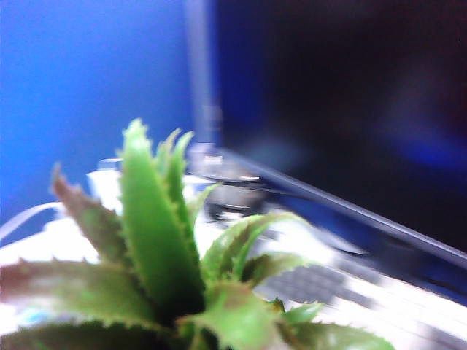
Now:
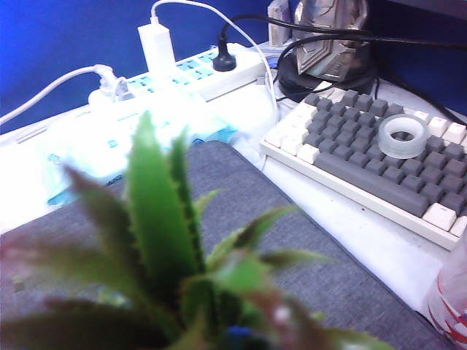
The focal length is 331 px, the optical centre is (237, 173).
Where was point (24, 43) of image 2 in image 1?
[3, 191]
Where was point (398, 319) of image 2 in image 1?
out of view
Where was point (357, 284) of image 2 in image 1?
out of view
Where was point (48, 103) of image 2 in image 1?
[14, 233]
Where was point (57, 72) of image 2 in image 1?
[25, 209]
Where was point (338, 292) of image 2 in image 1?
out of view
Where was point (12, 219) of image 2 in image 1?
out of view
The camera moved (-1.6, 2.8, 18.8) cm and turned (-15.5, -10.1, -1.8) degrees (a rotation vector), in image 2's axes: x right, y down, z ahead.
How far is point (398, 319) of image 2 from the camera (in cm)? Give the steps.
In image 1: out of view, so can't triangulate
Depth ≈ 24.3 cm
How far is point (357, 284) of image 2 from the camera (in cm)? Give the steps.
In image 1: out of view, so can't triangulate
Depth ≈ 26.6 cm
